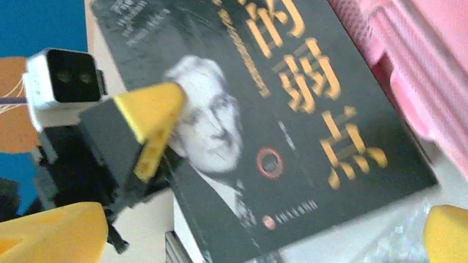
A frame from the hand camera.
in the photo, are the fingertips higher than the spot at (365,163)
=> no
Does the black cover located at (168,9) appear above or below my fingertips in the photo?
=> above
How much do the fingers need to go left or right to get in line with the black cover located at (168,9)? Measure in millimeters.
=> left 61 mm
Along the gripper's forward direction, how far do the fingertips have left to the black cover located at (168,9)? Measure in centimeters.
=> 13.8 cm
